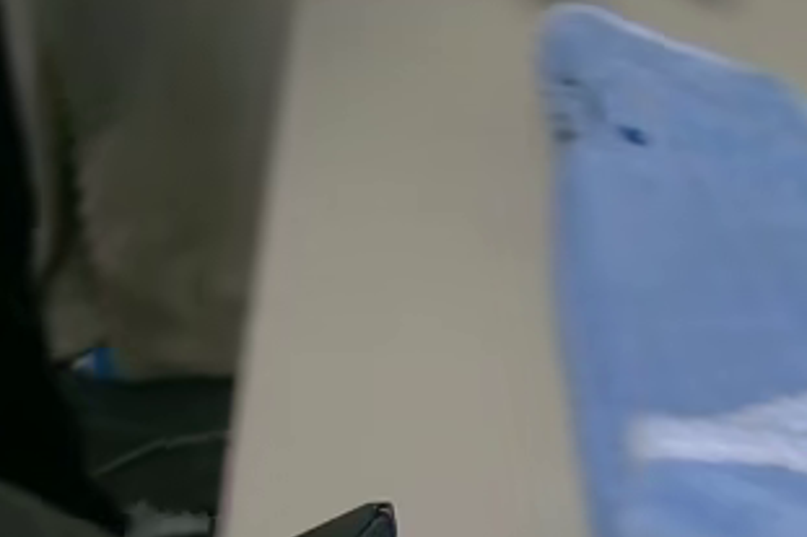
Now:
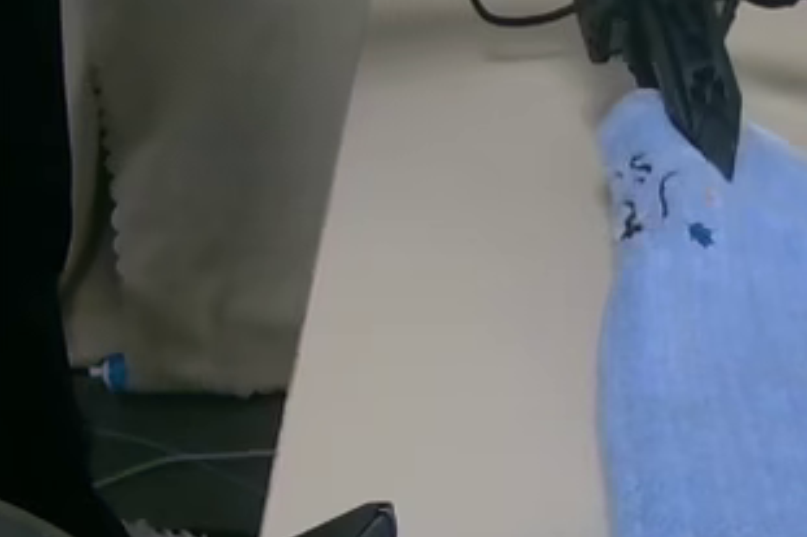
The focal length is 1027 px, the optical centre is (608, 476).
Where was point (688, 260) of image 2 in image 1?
[627, 158]
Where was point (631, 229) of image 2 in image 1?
[567, 137]
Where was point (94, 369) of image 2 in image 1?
[79, 360]
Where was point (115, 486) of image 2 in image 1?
[111, 474]
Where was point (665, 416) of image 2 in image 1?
[612, 302]
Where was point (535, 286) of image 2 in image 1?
[480, 196]
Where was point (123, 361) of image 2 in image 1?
[108, 350]
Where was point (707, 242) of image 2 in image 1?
[644, 143]
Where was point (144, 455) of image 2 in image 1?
[139, 441]
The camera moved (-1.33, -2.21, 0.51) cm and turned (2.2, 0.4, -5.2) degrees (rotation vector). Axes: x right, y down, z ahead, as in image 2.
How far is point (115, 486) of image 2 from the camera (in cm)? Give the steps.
Match in image 1: (111, 474)
Lens distortion: small
Corrected for the turn = (111, 474) rotated by (-2.2, -0.4, 5.2) degrees = (103, 468)
Disparity in y = 468 - 486 = -18 px
Pixels from centre = 468 - 476 = -8 px
Depth = (focal length * move down - pixels from centre * move ahead) / disparity = (1027 * (-2.21) - (-8) * 0.51) / (-18) = (-2269.67 - (-4.08)) / (-18) = -2265.59 / (-18) = 125.9 cm
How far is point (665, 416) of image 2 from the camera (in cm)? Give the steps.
Match in image 1: (612, 302)
Lens distortion: small
Corrected for the turn = (612, 302) rotated by (-2.2, -0.4, 5.2) degrees = (619, 343)
Disparity in y = 343 - 416 = -73 px
Pixels from centre = 343 - 476 = -133 px
Depth = (focal length * move down - pixels from centre * move ahead) / disparity = (1027 * (-2.21) - (-133) * 0.51) / (-73) = (-2269.67 - (-67.83)) / (-73) = -2201.84 / (-73) = 30.2 cm
